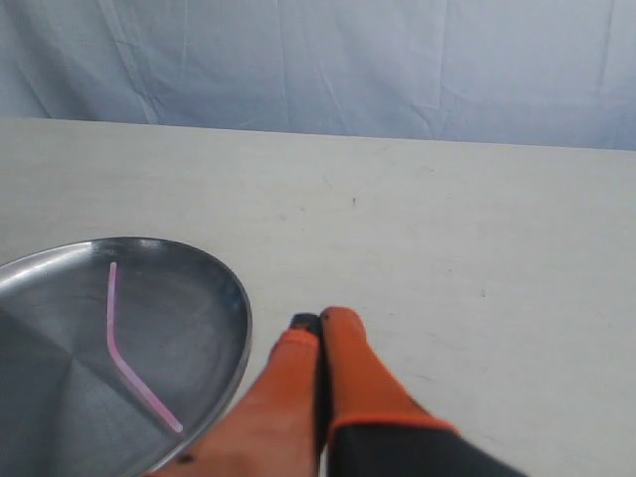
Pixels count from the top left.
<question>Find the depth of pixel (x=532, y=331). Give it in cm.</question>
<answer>About 38.2 cm.</answer>
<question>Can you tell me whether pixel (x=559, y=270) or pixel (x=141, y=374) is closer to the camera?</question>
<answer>Pixel (x=141, y=374).</answer>
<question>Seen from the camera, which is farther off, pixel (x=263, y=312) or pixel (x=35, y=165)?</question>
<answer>Pixel (x=35, y=165).</answer>
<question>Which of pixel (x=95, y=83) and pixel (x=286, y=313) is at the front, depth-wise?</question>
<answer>Pixel (x=286, y=313).</answer>
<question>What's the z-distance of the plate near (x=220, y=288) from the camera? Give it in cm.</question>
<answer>About 41.0 cm.</answer>
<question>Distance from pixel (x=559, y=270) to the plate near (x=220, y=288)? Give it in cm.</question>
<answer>About 30.2 cm.</answer>
